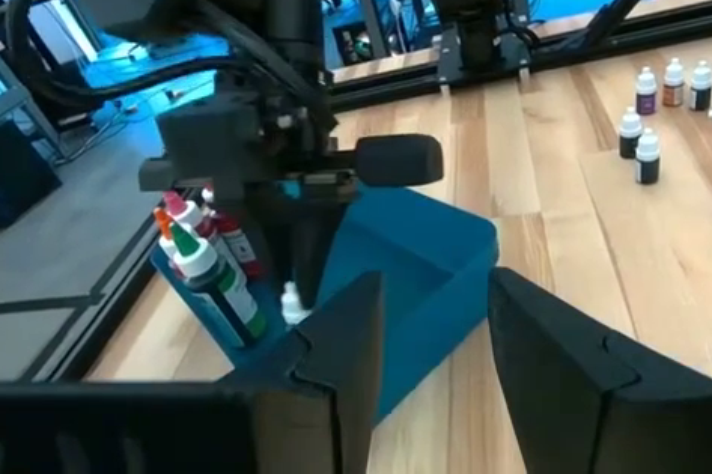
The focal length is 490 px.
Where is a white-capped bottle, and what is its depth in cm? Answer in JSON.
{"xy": [629, 127], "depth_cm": 44.0}
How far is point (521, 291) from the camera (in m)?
0.092
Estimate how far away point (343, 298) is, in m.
0.089
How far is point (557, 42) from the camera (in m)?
0.671
